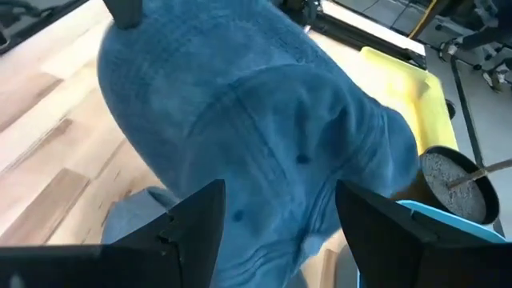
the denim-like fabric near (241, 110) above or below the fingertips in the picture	above
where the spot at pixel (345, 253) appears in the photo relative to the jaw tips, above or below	below
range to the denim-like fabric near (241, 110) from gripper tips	5 cm
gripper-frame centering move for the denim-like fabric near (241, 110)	2 cm left, 3 cm up
